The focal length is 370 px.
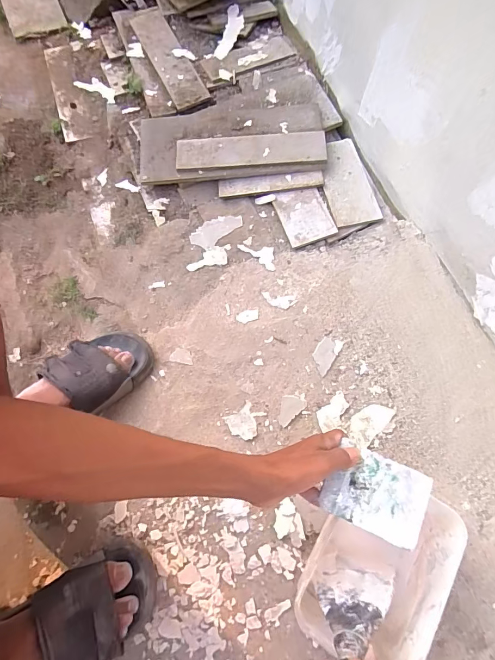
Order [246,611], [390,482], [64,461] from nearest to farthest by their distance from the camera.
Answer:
[64,461], [390,482], [246,611]

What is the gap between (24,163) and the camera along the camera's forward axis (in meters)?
0.77

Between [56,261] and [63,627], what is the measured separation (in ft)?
1.82

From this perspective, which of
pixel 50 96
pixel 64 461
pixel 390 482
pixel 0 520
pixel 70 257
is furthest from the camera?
pixel 50 96

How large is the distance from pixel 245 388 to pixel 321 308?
181mm

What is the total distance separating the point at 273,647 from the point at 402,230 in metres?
0.65

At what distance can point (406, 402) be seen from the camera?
560mm

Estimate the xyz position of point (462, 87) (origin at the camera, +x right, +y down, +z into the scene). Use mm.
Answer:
(278, -313, 478)

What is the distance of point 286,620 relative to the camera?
463 mm

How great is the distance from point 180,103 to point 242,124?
15.0cm

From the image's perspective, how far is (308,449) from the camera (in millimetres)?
382

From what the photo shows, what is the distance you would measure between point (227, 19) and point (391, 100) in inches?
18.09

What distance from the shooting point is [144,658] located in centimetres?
46.1

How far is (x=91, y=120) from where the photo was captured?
788 millimetres

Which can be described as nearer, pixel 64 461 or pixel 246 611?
pixel 64 461

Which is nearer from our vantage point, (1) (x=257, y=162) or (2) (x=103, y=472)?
(2) (x=103, y=472)

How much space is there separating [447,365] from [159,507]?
47.7 centimetres

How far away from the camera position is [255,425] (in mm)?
545

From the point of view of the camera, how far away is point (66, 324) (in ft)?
2.10

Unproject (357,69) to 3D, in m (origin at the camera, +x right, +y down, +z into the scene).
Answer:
(0.196, -0.464, 0.659)

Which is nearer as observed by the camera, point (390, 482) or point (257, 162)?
point (390, 482)

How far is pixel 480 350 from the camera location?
0.58m

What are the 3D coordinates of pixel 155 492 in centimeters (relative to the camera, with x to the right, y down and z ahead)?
(-7.9, 14.1, 32.0)
